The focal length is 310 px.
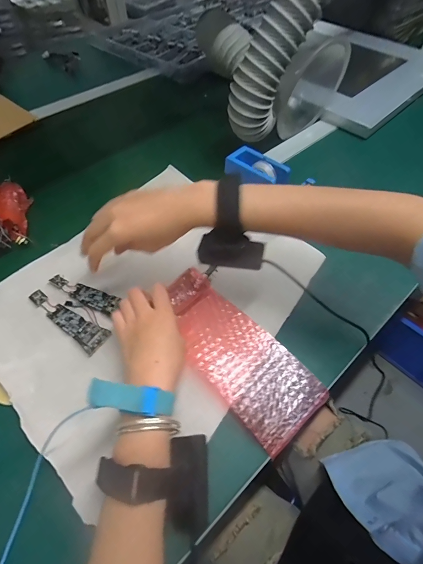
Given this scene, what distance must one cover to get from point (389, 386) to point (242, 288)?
38.38 inches

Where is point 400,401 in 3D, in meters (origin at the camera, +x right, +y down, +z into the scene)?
(0.643, 0.405, 1.062)

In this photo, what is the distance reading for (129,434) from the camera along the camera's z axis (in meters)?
0.26

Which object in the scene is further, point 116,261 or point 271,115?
point 271,115

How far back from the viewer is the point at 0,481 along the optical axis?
314 mm

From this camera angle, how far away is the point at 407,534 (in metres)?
0.27

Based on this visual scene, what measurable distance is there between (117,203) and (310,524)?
489mm

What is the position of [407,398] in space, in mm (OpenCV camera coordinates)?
(668, 397, 1064)

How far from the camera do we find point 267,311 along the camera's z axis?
396mm

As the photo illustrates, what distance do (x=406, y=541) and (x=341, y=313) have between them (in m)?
0.24

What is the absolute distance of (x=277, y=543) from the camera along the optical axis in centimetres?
45.1

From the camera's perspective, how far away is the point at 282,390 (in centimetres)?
33.8

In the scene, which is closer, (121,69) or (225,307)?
(225,307)

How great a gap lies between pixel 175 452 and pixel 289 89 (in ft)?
1.86

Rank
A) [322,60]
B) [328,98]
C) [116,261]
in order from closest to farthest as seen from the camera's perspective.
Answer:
1. [116,261]
2. [322,60]
3. [328,98]

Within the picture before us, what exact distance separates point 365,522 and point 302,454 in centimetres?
14.3

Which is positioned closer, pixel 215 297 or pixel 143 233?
pixel 143 233

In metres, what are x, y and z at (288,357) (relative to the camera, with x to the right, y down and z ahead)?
(0.087, 0.085, 0.355)

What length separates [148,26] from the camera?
92.0 cm

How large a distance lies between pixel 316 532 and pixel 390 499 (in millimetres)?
105

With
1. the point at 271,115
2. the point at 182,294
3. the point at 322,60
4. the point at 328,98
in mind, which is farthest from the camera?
the point at 328,98

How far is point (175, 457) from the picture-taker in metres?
0.29

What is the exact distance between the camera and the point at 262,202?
309 mm
